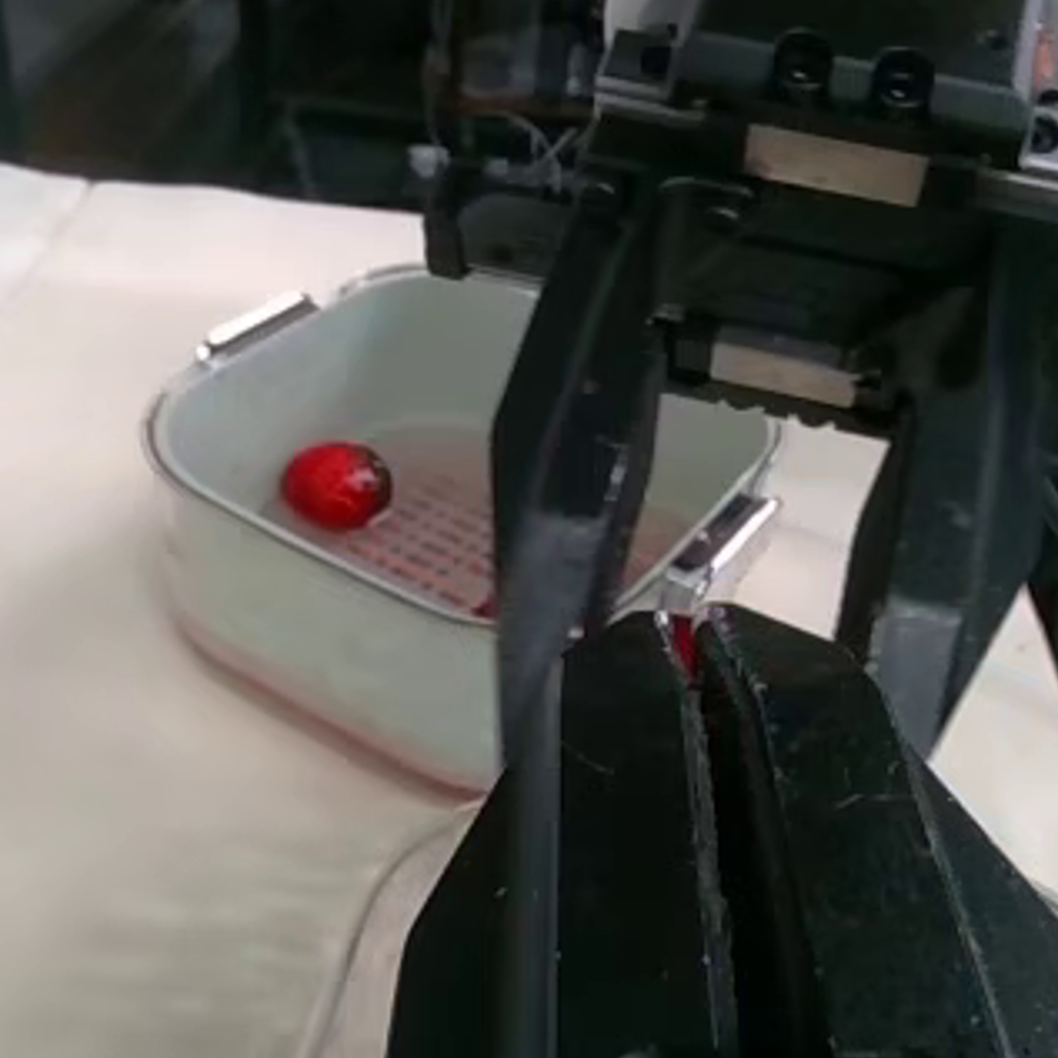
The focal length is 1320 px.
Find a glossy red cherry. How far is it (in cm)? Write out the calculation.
Location: (335, 485)
Endpoints: (282, 485), (392, 485)
Size in pixels = 392 - 282 = 110 px
True size ≈ 3.3 cm
Distance from the camera = focal length * true size / size in pixels = 1320 * 3.3 / 110 = 39.6 cm
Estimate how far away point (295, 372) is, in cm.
39.2
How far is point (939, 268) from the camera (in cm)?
14.3
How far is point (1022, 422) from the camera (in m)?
0.13
